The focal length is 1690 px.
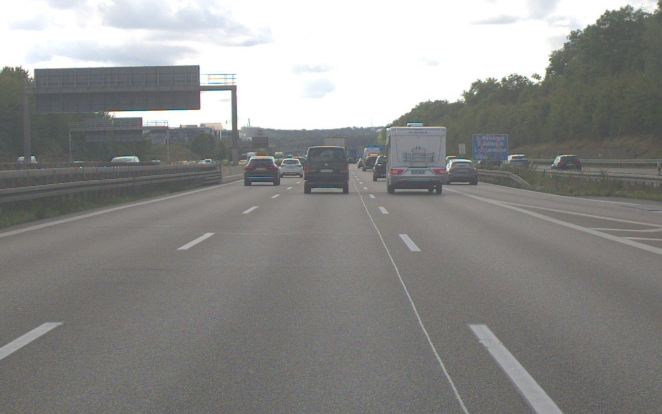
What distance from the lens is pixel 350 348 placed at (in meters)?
13.2

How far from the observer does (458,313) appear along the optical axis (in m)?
16.1

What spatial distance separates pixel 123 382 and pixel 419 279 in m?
9.34

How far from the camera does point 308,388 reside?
11000 millimetres

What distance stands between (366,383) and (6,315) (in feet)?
18.4

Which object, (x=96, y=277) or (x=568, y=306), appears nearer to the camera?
(x=568, y=306)

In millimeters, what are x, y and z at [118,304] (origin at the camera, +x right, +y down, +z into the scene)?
(-2117, 961, 16932)

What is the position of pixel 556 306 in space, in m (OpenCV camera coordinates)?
(2.30, 1.00, 17.19)

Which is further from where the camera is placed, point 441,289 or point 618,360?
point 441,289

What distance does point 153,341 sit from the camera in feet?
44.7

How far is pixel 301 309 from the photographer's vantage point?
16.4 m

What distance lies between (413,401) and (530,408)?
745 mm

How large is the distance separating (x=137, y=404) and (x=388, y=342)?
3.75 metres

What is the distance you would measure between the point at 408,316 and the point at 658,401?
5598mm

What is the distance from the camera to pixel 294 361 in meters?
12.3

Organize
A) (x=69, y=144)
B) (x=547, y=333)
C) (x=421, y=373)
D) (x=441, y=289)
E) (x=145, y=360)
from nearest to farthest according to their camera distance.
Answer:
(x=421, y=373)
(x=145, y=360)
(x=547, y=333)
(x=441, y=289)
(x=69, y=144)

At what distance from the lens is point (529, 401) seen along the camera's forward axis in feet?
34.6

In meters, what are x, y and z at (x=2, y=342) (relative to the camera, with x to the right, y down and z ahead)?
(-2.63, 1.07, 13.60)

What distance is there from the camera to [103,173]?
54614mm

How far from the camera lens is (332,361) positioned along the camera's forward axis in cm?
1239

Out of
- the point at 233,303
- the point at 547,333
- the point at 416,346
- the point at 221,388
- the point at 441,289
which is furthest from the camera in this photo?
the point at 441,289

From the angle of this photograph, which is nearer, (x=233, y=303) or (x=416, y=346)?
(x=416, y=346)

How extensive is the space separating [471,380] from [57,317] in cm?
541
